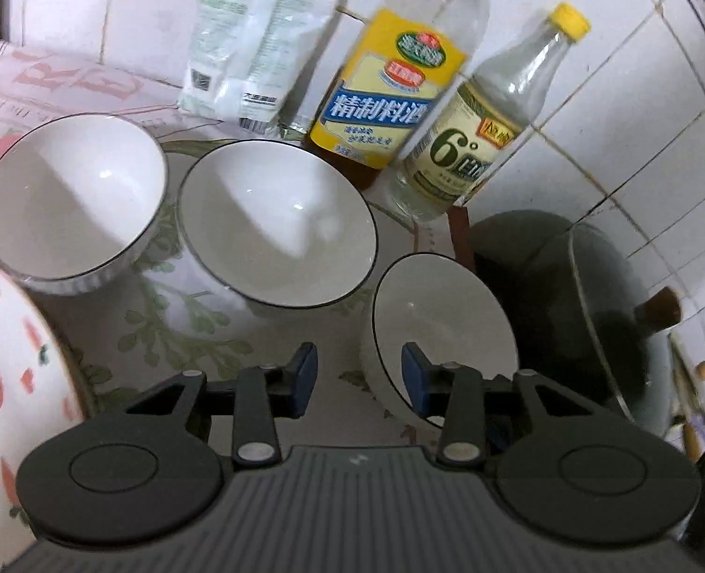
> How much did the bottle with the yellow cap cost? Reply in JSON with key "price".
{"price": "can't tell from the photo"}
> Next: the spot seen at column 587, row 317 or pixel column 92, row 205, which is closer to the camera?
pixel column 92, row 205
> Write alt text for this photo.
A black two-fingered gripper reaches over a table with white bowls, bottles and a lidded pot by a tiled wall.
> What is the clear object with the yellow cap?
A bottle
